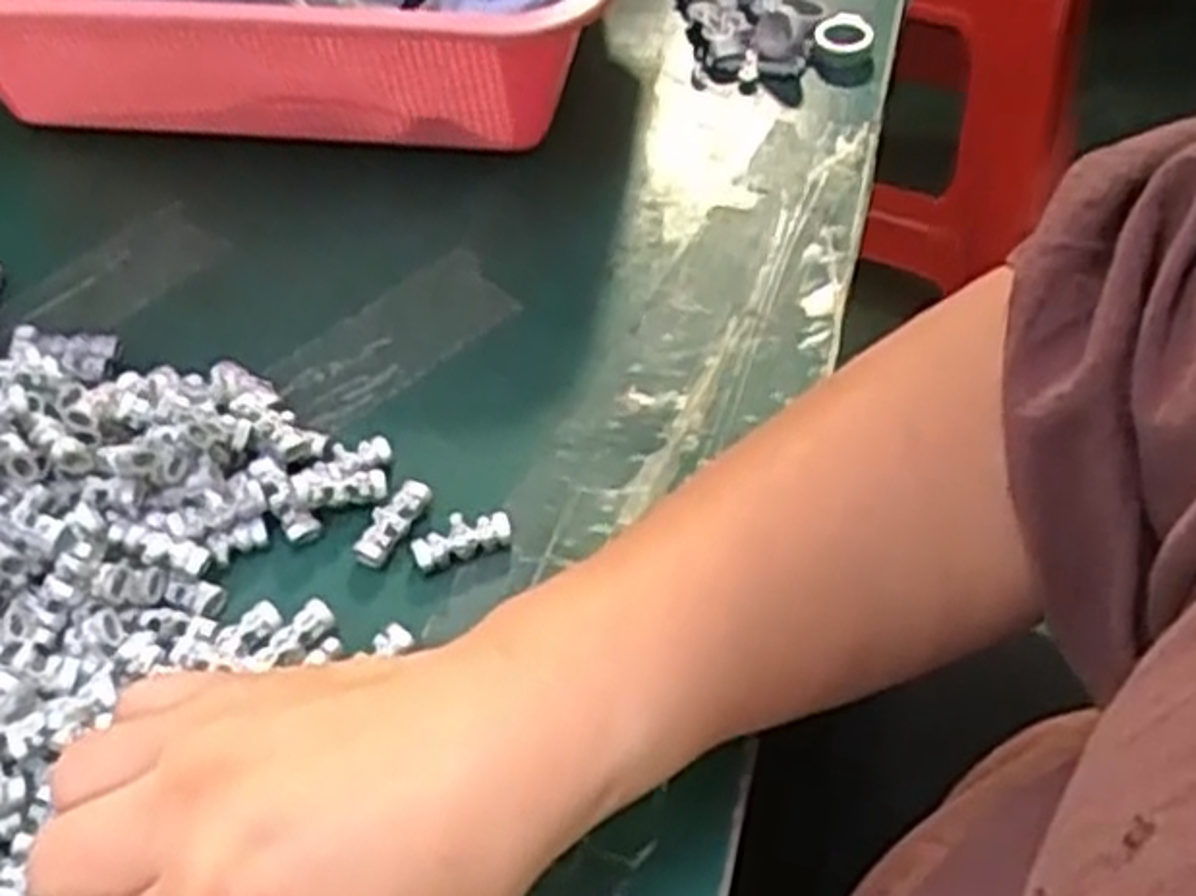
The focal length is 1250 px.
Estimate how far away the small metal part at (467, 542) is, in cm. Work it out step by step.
Edge pixels: (411, 554), (511, 521)
Actual size ≈ 3.2 cm
Apparent size = √((511 − 411)² + (554 − 521)²) = 105 px
Depth = focal length × actual size ÷ apparent size = 1250 × 3.2 ÷ 105 = 38.1 cm
